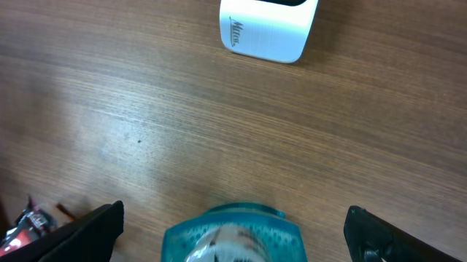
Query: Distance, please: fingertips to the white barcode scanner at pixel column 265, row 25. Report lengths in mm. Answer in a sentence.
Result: I'd put it at 187 millimetres.
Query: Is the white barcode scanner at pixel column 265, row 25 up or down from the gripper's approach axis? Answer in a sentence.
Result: Shift up.
